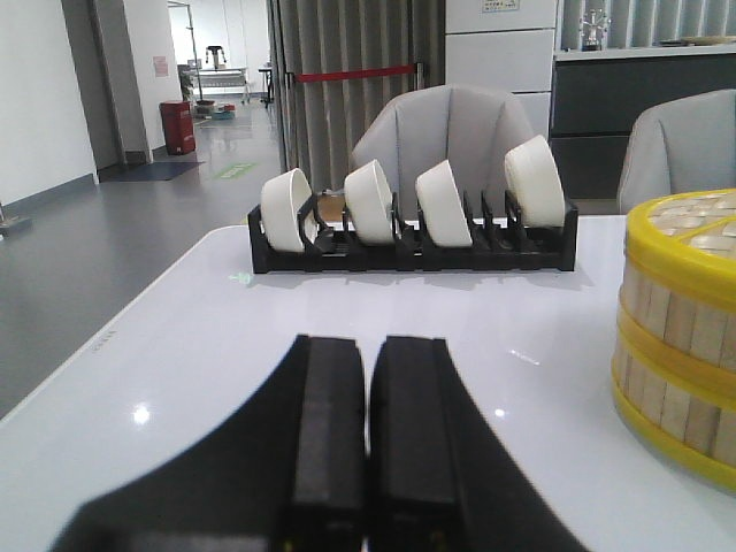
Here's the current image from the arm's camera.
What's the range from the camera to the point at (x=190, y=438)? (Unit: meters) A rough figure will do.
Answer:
Roughly 0.42 meters
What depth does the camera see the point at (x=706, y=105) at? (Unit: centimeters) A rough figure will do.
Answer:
Roughly 106 centimeters
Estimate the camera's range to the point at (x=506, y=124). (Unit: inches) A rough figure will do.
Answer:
Roughly 59 inches
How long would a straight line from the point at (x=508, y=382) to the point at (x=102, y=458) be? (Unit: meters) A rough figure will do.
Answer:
Roughly 0.32 meters
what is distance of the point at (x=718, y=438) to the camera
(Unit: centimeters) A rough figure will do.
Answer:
Roughly 35 centimeters
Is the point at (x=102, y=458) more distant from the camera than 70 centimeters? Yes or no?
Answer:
No
